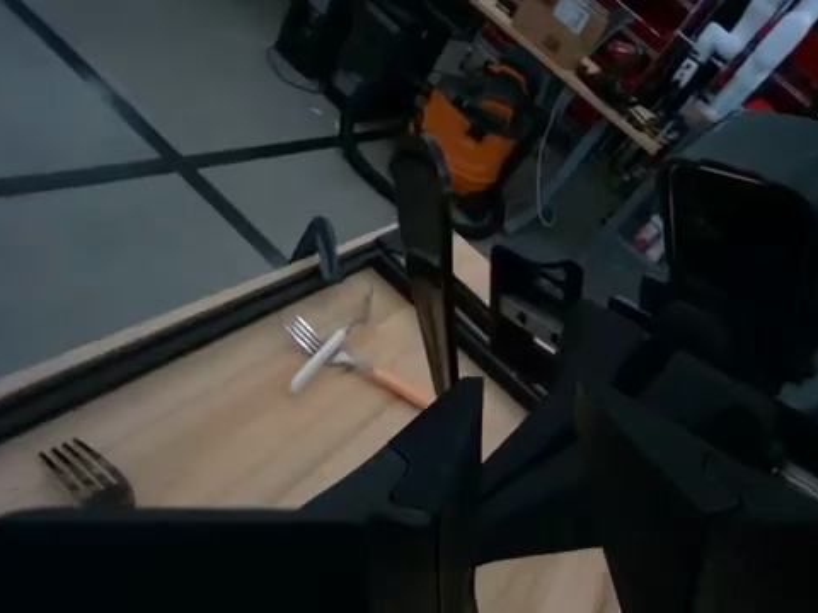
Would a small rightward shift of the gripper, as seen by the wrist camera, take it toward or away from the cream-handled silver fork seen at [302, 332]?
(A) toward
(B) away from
B

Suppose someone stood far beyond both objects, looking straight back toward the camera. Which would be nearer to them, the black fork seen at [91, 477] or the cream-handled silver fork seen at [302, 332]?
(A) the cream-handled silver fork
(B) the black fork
A

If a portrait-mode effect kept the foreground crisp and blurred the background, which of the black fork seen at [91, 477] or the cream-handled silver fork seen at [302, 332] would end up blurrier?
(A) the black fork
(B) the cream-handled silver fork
B

